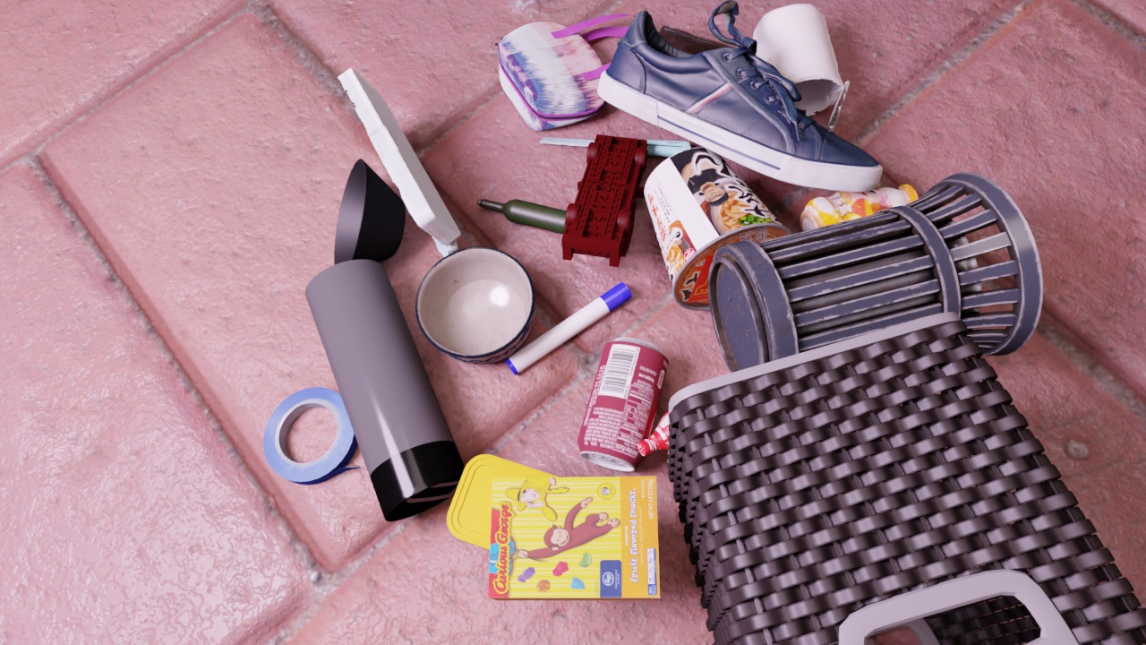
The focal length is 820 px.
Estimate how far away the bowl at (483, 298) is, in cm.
81.1
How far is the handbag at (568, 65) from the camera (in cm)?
91.7
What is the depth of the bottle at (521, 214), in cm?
86.7
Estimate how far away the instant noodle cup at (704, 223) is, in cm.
80.0
